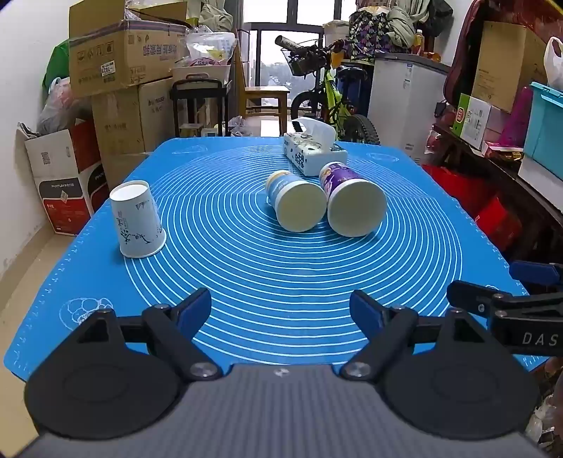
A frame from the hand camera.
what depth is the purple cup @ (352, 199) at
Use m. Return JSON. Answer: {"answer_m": 0.311}
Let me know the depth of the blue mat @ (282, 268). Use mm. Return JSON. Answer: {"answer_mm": 289}
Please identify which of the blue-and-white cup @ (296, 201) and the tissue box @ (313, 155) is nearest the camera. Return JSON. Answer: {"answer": "blue-and-white cup"}
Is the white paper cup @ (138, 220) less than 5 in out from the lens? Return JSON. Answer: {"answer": false}
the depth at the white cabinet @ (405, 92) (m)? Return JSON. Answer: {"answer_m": 1.221}
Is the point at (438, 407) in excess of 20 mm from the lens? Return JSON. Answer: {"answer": true}
